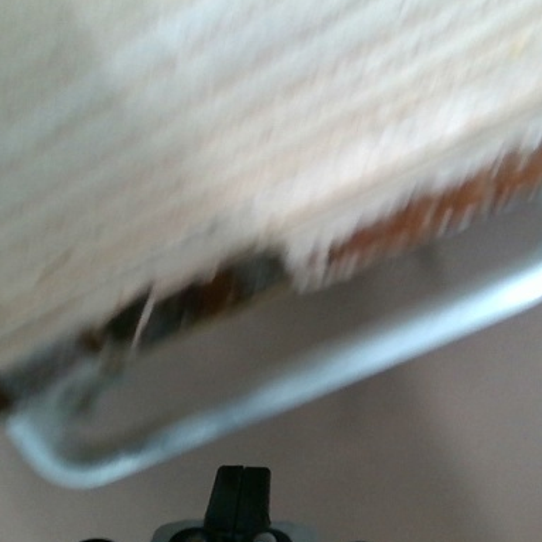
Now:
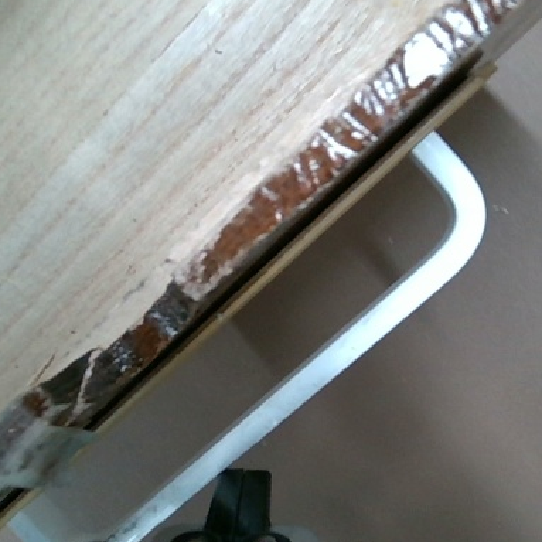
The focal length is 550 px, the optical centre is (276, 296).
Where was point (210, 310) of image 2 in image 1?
moved
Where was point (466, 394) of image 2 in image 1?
[453, 296]
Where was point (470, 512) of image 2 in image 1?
[428, 414]
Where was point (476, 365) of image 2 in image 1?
[471, 268]
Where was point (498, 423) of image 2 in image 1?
[478, 331]
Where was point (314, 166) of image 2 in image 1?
moved
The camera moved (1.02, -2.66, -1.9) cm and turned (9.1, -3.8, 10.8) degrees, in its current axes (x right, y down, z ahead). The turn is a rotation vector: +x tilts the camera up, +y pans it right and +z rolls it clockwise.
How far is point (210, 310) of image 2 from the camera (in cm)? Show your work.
In image 1: it moved, so can't triangulate
Depth by eye ≈ 12.2 cm
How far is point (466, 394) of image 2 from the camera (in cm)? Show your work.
In image 1: (453, 296)
Lens distortion: small
Without the rotation = (453, 296) rotated by (-9.1, 3.8, -10.8) degrees = (501, 347)
Disparity in y = 347 - 394 = -47 px
Pixels from centre = 347 - 296 = 51 px
Depth = (focal length * move down - pixels from centre * move ahead) / disparity = (550 * (-2.66) - 51 * (-1.9)) / (-47) = (-1463 - (-96.9)) / (-47) = -1366.1 / (-47) = 29.1 cm
